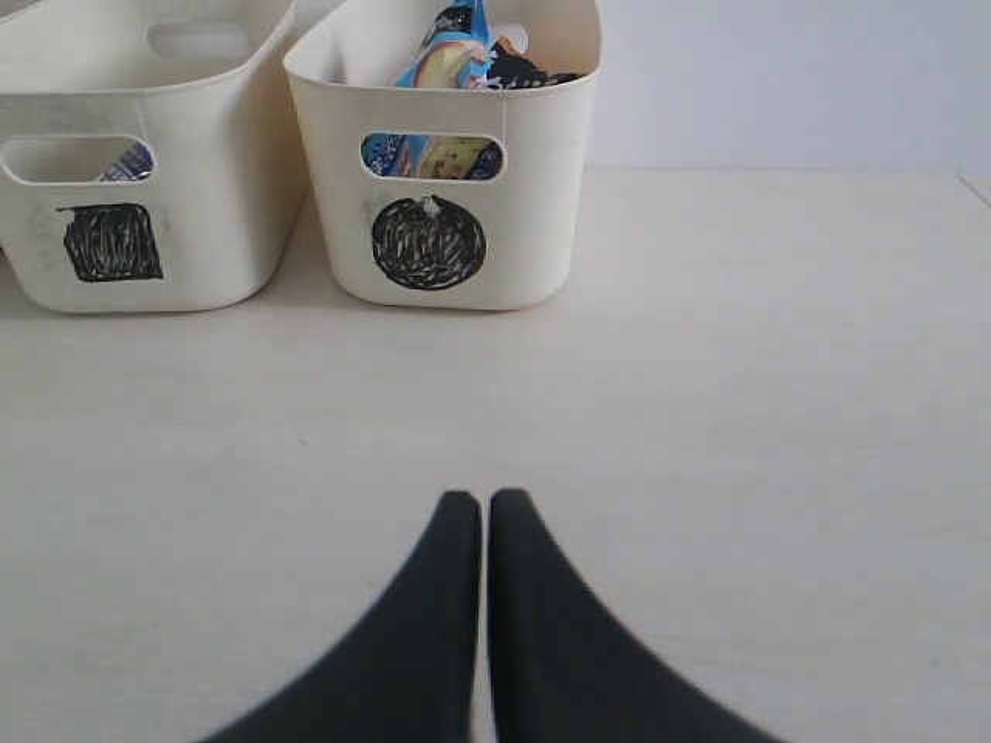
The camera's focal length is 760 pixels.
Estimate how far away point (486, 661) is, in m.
0.11
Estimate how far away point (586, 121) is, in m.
0.43
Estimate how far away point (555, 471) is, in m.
0.36
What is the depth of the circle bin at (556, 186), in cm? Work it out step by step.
Physical span ≈ 15.8 cm
Edges: (307, 155), (584, 155)
Span in the image = 584 − 307 = 277 px
Distance from the camera = focal length × physical span ÷ span in the image = 760 × 15.8 ÷ 277 = 43.4 cm
